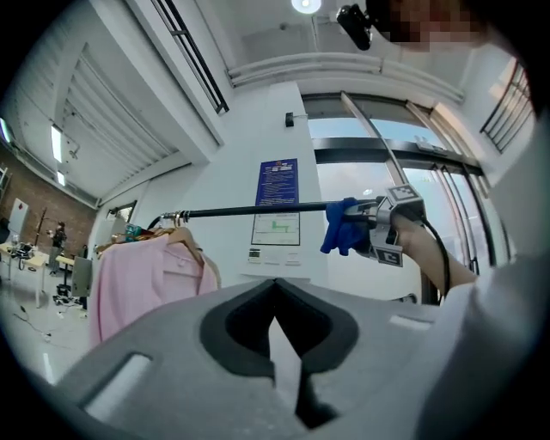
### Answer this for the image: the pole @ (250, 209) closer to the camera than the spot at (266, 249)? (yes/no)
Yes.

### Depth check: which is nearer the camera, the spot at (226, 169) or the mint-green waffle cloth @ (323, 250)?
No mint-green waffle cloth visible.

### Checking: how far is the cloth @ (343, 228) from my camera right now, in centimeters? Leave out the unit.
26.2

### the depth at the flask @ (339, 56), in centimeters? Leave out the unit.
Flask not found.

